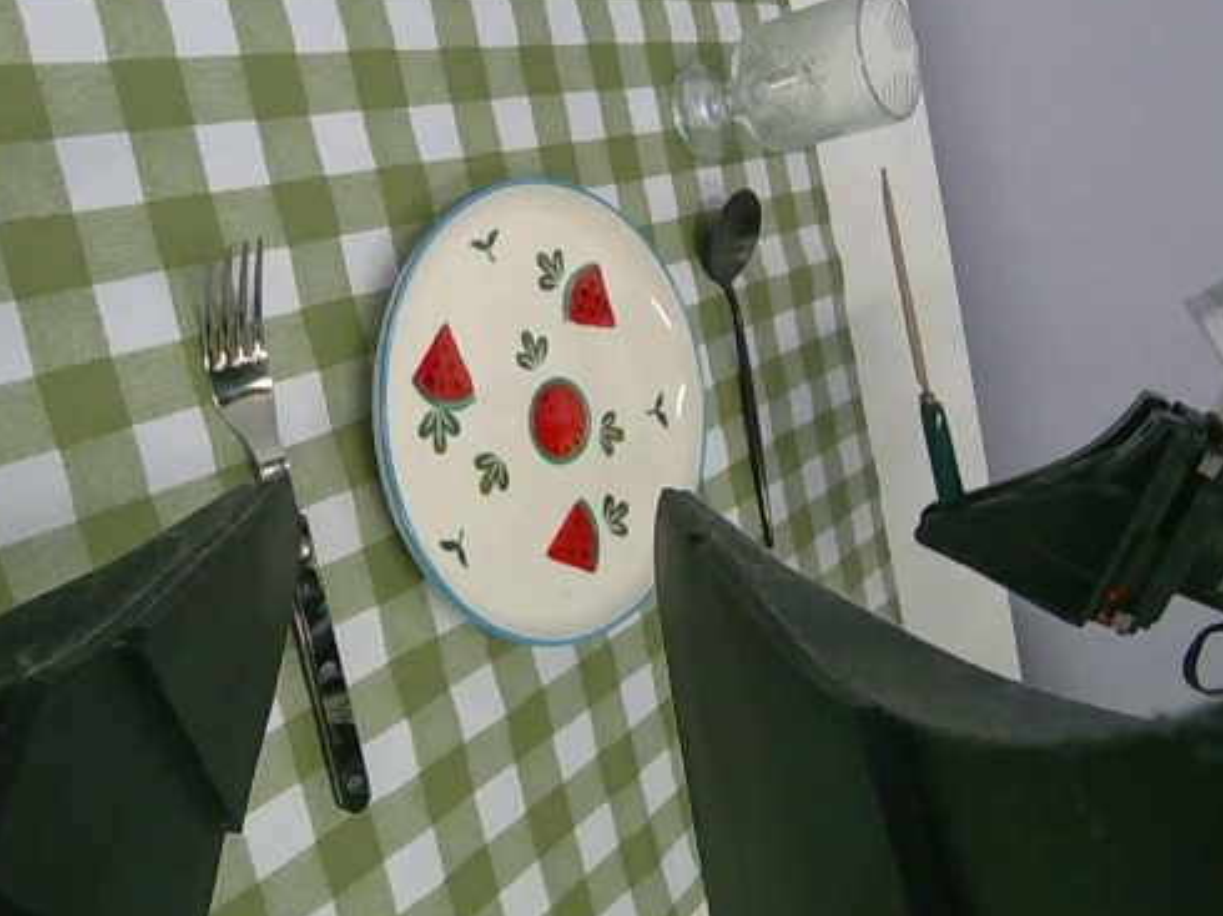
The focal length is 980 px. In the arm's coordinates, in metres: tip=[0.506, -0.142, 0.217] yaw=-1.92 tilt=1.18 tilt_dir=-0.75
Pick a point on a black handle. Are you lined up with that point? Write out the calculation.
Black handle: pixel (350, 747)
Going straight down, the gripper lands at: (38, 503)
Offset right in the image ~ 0.115 m
Offset up in the image ~ -0.088 m
Image right, in the arm's axes = (cos(yaw), sin(yaw)) = (cos(-1.92), sin(-1.92)) = (-0.342, -0.940)
Image up, in the arm's axes = (-sin(yaw), cos(yaw)) = (0.940, -0.342)
Move = offset right * image right + offset up * image up = 0.115 * (-0.342, -0.940) + (-0.088) * (0.940, -0.342) = (-0.122, -0.078) m
New position = tip + move = (0.506, -0.142) + (-0.122, -0.078) = (0.384, -0.220) m
Length of the move = sqrt((-0.122)**2 + (-0.078)**2) = 0.145 m
Lined up (within 0.02 m)? 0.145 >= 0.02, so no
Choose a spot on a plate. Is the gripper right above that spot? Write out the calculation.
Plate: pixel (537, 383)
Going straight down, the gripper lands at: (38, 503)
Offset right in the image ~ 0.210 m
Offset up in the image ~ 0.058 m
Image right, in the arm's axes = (cos(yaw), sin(yaw)) = (cos(-1.92), sin(-1.92)) = (-0.342, -0.940)
Image up, in the arm's axes = (-sin(yaw), cos(yaw)) = (0.940, -0.342)
Move = offset right * image right + offset up * image up = 0.210 * (-0.342, -0.940) + 0.058 * (0.940, -0.342) = (-0.017, -0.217) m
New position = tip + move = (0.506, -0.142) + (-0.017, -0.217) = (0.489, -0.359) m
Length of the move = sqrt((-0.017)**2 + (-0.217)**2) = 0.218 m
Lined up (within 0.02 m)? 0.218 >= 0.02, so no
